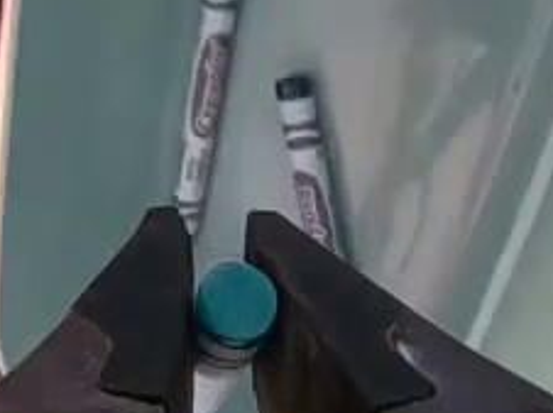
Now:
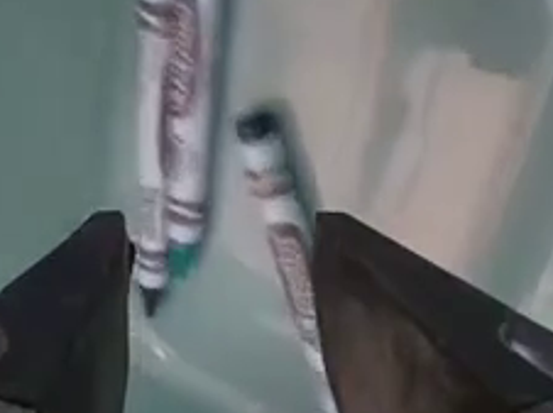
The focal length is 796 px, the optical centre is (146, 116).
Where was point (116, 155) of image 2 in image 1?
[170, 119]
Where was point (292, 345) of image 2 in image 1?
hidden
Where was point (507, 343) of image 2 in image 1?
on the gripper
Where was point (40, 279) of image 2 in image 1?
on the gripper
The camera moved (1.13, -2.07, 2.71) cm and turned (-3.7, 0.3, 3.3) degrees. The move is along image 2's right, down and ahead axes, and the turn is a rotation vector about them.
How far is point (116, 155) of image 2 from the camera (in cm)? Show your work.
Same point in image 1: (170, 119)
Lens distortion: small
Corrected for the turn = (170, 119) rotated by (3.7, -0.3, -3.3) degrees = (165, 66)
Parallax in y = 66 - 155 = -89 px
Pixels from centre = 66 - 116 = -50 px
Depth = (focal length * move down - pixels from centre * move ahead) / parallax = (796 * (-2.07) - (-50) * 2.71) / (-89) = (-1647.72 - (-135.5)) / (-89) = -1512.22 / (-89) = 17.0 cm
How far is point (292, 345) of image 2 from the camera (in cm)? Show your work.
Same point in image 1: hidden, so can't triangulate
Depth by eye ~ 17.2 cm
